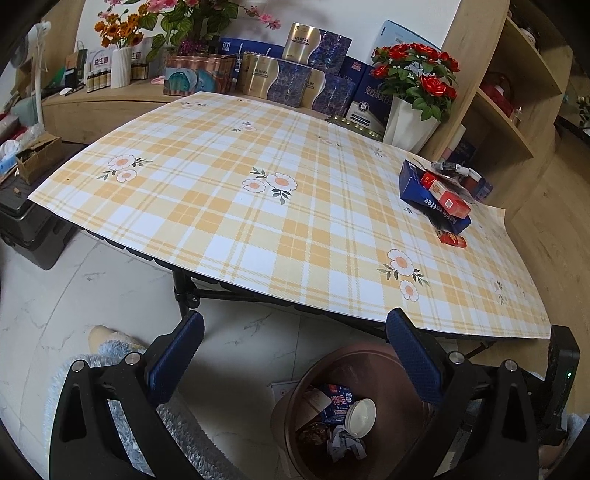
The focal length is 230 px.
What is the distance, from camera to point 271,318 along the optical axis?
68.1cm

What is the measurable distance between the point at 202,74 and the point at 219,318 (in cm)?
74.8

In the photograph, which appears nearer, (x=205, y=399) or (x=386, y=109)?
(x=205, y=399)

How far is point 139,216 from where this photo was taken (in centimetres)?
17.3

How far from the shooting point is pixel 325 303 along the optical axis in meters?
0.18

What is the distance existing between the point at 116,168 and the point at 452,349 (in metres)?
1.25

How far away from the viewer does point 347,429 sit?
33.2 cm

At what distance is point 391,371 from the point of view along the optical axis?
0.34m

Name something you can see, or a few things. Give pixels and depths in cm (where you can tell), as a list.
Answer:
- small red pack [453,240]: 31.1 cm
- blue coffee box [411,185]: 33.4 cm
- black case [30,229]
- checked table [258,229]: 20.8 cm
- bin [369,362]: 34.9 cm

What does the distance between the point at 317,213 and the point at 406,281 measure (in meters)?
0.12

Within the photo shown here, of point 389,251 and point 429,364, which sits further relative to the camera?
point 389,251

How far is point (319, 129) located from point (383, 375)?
0.55m

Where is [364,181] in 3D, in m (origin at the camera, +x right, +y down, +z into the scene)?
(0.119, -0.106, 0.356)

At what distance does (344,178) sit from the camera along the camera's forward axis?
1.106 ft

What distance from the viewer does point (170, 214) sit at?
0.19 m

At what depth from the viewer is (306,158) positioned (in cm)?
34.5

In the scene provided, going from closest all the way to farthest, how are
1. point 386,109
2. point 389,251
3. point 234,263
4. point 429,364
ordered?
point 429,364
point 234,263
point 389,251
point 386,109

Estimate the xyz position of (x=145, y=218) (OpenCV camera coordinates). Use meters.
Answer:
(-0.135, -0.025, 0.175)
